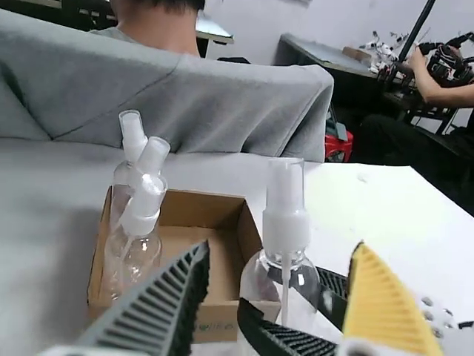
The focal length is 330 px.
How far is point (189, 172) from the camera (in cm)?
51.3
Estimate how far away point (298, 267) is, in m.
0.188
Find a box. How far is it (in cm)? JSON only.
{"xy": [193, 218], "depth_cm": 40.5}
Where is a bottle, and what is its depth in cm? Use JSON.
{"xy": [280, 274], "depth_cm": 18.6}
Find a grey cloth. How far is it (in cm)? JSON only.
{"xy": [72, 78], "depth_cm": 34.4}
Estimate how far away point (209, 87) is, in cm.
38.7
